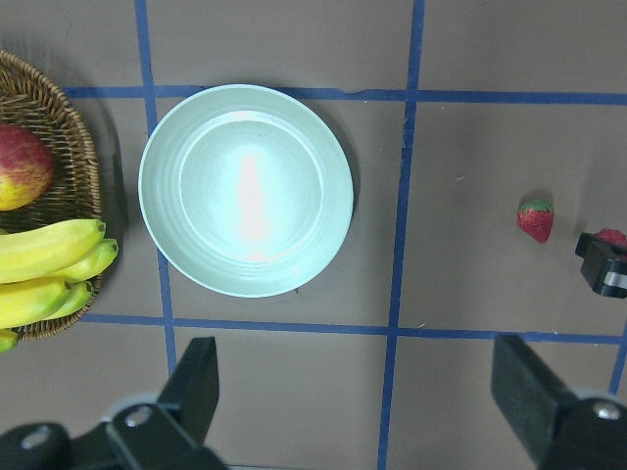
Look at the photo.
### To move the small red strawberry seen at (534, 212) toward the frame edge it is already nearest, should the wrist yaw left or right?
left

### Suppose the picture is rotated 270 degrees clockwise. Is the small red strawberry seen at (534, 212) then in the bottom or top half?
top

